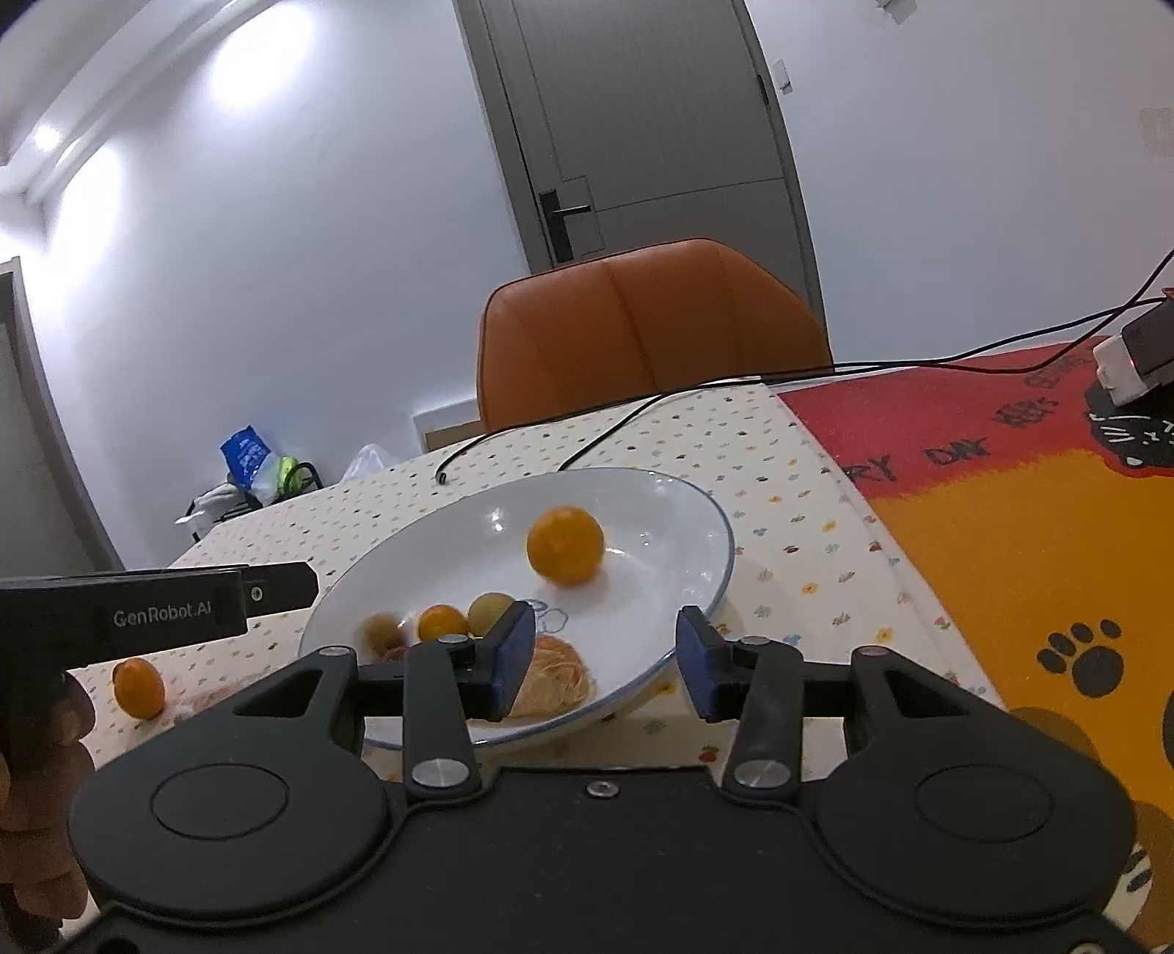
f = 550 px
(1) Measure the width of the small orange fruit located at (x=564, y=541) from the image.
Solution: 3.8 cm.
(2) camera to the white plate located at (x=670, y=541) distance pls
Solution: 26.3 cm.
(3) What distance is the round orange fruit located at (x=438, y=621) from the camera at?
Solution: 22.9 cm.
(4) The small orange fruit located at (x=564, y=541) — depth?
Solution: 26.3 cm.
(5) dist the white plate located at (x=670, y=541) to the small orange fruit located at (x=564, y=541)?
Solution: 5.1 cm.
